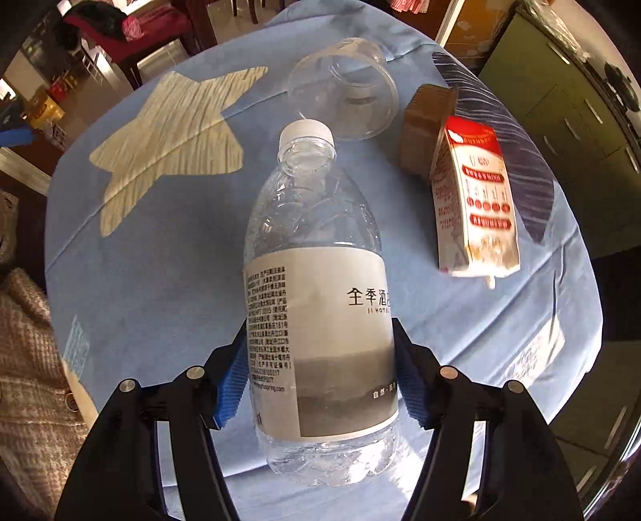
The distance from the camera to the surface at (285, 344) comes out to 8 centimetres.
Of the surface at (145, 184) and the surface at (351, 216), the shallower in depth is the surface at (351, 216).
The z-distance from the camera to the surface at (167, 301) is 14 centimetres.
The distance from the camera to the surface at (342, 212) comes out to 10 centimetres.
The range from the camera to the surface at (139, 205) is 15 centimetres.
